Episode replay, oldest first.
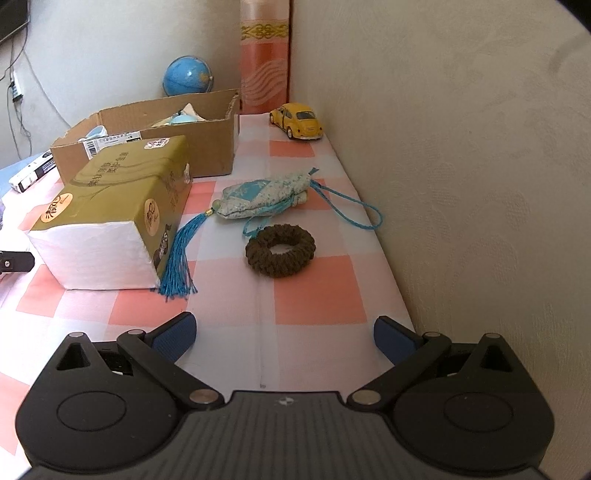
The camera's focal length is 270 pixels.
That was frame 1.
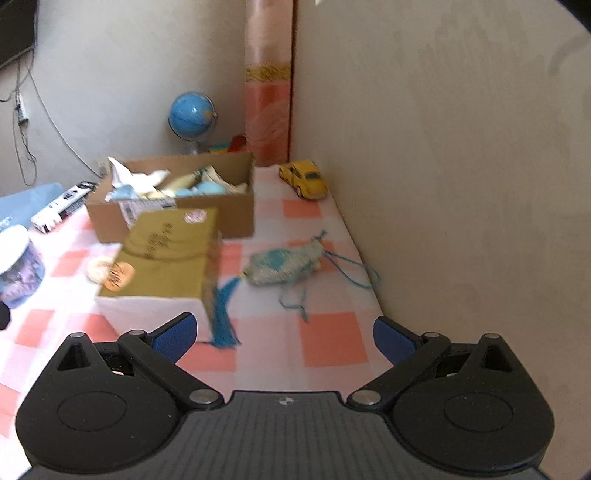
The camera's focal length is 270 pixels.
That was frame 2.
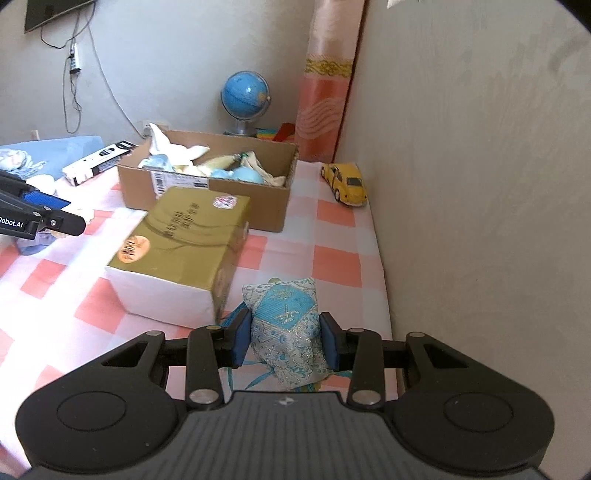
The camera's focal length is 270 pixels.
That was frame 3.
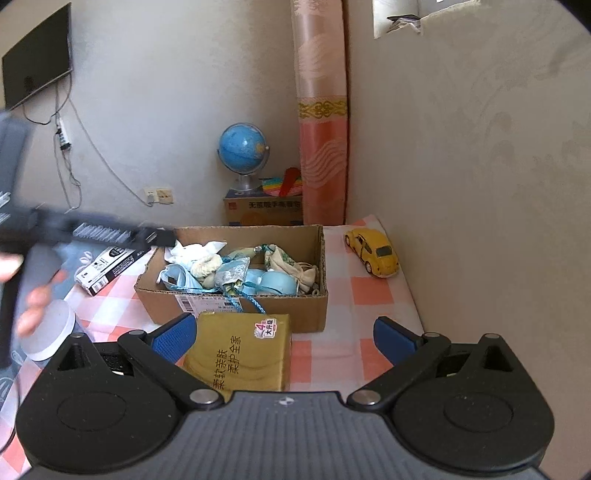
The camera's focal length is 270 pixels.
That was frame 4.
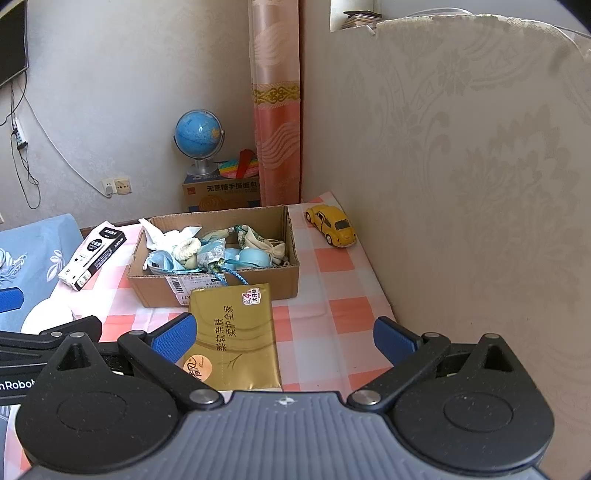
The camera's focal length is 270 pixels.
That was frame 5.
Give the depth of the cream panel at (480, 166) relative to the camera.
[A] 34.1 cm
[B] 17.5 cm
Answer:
B
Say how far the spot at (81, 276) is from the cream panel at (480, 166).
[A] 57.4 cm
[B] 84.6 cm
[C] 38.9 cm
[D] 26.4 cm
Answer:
A
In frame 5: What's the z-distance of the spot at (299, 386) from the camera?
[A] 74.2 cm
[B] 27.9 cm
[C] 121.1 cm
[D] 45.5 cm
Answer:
B
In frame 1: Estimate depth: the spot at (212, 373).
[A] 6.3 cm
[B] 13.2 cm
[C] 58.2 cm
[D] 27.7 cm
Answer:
B
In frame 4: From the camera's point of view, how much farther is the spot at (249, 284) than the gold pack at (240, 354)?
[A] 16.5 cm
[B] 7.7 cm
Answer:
B
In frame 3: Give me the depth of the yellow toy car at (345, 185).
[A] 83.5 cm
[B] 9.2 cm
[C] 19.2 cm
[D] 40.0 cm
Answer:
D
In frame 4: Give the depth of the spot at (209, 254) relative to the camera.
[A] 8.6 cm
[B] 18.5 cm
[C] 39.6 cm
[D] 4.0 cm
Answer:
C
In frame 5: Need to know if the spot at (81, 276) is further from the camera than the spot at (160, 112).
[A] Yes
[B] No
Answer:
B
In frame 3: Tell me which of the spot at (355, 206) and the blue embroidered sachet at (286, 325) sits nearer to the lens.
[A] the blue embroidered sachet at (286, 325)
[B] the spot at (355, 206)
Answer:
A
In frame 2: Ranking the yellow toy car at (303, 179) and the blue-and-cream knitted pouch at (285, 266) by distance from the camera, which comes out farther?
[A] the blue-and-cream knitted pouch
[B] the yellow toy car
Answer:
B
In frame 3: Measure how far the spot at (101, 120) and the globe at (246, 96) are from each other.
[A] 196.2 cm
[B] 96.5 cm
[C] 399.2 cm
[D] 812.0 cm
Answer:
B
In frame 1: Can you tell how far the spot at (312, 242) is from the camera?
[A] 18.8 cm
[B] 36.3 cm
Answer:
A
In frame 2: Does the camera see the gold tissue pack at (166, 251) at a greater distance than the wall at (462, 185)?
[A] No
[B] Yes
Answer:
B
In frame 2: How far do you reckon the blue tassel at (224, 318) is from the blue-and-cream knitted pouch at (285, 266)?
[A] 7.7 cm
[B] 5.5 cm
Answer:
A
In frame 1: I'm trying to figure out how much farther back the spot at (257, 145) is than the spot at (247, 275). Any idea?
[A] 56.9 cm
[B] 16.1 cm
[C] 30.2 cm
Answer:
B
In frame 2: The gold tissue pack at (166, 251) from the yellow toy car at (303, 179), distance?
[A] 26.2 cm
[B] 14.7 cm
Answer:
A
